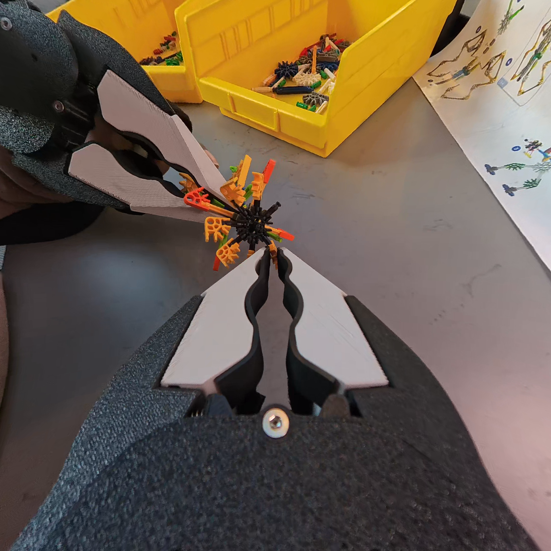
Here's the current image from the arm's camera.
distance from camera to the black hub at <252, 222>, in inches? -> roughly 5.5 inches
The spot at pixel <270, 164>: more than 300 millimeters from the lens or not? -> no
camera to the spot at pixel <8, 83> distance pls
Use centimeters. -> roughly 12.6 centimeters
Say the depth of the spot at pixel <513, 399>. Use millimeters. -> roughly 151 millimeters
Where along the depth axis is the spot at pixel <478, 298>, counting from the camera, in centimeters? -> roughly 18.3 centimeters
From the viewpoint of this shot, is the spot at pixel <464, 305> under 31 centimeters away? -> yes
